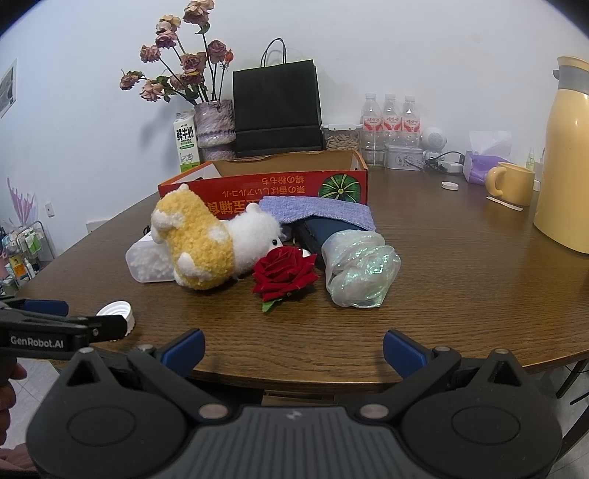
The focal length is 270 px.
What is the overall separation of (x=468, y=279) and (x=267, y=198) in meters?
0.262

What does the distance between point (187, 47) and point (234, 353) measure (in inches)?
41.05

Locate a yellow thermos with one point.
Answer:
[569,155]

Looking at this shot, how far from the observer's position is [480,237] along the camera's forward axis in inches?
12.22

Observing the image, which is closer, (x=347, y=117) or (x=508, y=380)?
(x=508, y=380)

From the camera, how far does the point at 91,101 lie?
2.682 ft

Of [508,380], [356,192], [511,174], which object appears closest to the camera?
[508,380]

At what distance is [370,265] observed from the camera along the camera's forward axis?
0.652 feet

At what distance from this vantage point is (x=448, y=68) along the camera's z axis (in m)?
0.604

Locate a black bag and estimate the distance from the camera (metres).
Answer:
(276,107), 0.690 metres

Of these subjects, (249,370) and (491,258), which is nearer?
(249,370)

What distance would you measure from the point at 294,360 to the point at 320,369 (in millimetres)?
19

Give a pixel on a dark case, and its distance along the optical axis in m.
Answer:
[317,232], 0.271 m

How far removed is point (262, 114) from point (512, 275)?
29.01 inches

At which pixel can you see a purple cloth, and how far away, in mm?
(318,211), 297 mm

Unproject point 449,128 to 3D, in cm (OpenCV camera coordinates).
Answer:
(50.5, -45.4, 70.9)

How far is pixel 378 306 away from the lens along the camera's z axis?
21.0cm

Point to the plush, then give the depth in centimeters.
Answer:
(206,241), 22.9 centimeters

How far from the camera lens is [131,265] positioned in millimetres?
266

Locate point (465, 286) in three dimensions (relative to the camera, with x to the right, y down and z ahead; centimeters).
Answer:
(16.4, 1.9, 22.7)

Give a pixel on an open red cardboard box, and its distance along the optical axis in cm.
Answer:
(295,184), 36.8 cm

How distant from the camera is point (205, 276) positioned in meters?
0.227

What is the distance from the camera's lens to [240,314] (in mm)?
223
